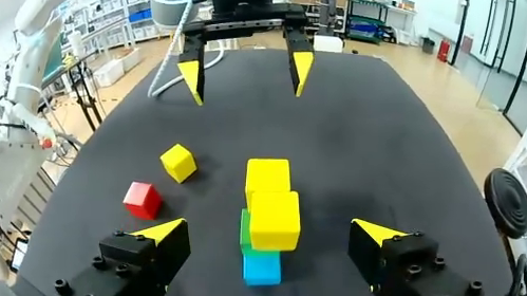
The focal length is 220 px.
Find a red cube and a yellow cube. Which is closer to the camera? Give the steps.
Red cube: at (142, 202), depth ≈ 19.7 cm
Yellow cube: at (274, 215), depth ≈ 13.1 cm
Compare the depths: 13.1 < 19.7
Closer: yellow cube
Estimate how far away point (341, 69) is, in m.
0.511
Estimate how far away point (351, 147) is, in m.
0.307
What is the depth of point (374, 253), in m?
0.075
